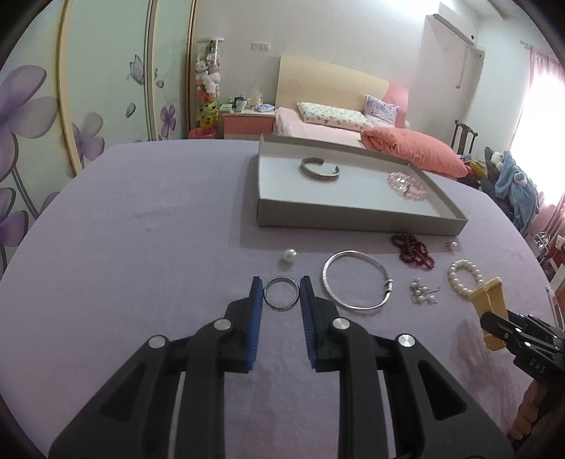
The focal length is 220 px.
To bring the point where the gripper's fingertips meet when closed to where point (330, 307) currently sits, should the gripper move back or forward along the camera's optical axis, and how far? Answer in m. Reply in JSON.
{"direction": "back", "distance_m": 0.042}

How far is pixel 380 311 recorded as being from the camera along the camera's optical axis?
0.172 metres

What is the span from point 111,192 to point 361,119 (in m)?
2.047

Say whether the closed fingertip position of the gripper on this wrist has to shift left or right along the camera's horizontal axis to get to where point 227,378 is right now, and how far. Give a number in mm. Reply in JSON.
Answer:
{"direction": "left", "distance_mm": 37}

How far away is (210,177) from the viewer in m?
0.299

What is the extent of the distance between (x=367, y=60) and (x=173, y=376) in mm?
2607

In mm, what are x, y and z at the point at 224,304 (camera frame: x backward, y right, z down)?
(-162, -45, 59)

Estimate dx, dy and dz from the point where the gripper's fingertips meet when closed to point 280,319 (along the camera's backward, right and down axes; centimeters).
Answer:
(-2.9, 0.0, 3.4)

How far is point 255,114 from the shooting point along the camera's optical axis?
1.697m

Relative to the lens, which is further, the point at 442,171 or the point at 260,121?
the point at 260,121

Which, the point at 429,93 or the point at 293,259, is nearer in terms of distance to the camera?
the point at 293,259

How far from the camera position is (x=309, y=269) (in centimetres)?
20.0

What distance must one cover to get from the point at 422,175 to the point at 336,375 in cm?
41.0

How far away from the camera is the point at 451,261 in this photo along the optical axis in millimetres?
232

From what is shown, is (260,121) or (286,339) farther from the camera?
(260,121)

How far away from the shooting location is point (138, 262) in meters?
0.176

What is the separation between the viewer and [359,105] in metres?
1.926

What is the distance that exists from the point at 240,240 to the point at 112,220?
17.0 cm

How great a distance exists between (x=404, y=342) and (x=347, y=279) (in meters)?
0.137

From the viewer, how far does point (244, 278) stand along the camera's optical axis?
0.184m

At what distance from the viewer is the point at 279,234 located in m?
0.230

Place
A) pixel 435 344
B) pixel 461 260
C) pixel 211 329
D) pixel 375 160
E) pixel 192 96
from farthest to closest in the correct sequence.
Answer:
pixel 192 96 → pixel 375 160 → pixel 461 260 → pixel 435 344 → pixel 211 329

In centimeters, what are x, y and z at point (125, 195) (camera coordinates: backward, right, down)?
(-24.8, -22.3, -5.0)

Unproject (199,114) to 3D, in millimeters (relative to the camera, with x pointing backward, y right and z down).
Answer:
(-1776, -798, -1127)

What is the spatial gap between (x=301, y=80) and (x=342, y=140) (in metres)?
0.890

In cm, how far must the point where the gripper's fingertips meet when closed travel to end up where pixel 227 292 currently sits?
6.2

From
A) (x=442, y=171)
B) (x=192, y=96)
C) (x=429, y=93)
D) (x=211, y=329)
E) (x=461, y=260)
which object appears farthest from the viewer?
(x=429, y=93)
